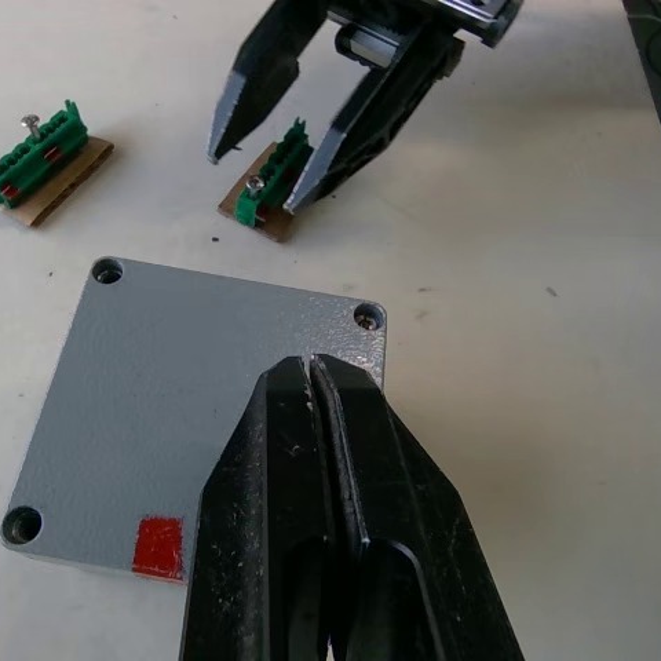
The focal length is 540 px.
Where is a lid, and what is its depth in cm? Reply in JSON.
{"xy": [186, 415], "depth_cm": 11.4}
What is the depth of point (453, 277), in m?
0.210
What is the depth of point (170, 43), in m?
0.262
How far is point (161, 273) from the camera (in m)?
0.129
